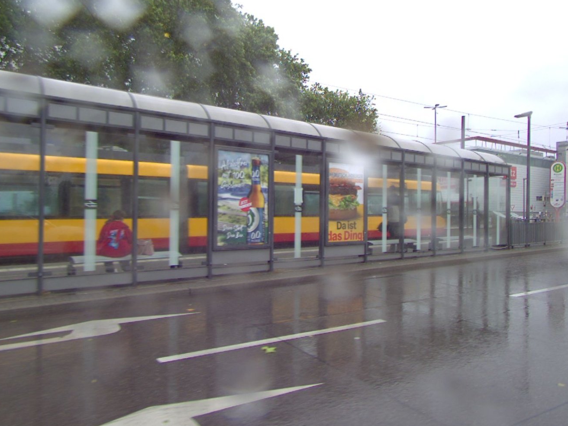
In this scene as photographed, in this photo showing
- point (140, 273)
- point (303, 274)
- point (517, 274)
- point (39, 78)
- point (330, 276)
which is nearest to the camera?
point (39, 78)

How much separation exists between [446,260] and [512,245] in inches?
178

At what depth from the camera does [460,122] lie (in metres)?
34.9

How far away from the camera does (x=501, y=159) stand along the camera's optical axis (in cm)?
1429

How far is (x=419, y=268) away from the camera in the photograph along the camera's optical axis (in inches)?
394

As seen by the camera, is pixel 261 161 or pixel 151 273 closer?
pixel 151 273

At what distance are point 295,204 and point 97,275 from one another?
162 inches

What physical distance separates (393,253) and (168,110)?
668cm

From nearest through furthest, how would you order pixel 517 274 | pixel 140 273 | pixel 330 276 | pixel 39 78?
pixel 39 78 < pixel 140 273 < pixel 330 276 < pixel 517 274

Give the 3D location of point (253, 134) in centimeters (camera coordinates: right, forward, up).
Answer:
(-61, 829, 147)

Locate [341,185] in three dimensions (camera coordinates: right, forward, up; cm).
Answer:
(131, 978, 61)

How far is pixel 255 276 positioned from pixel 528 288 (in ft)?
16.0

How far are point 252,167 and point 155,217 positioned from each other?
22.0 feet

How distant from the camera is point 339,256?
983 cm

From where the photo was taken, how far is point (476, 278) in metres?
14.8

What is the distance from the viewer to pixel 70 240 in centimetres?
1227

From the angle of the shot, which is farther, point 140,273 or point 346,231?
point 346,231

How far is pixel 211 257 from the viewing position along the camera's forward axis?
7800mm

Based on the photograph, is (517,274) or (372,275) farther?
(517,274)

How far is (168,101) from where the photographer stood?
7.49m

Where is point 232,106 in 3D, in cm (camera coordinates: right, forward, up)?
(-102, 829, 201)

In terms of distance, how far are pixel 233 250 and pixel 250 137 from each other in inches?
83.4

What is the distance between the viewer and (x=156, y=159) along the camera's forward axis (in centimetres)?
1404
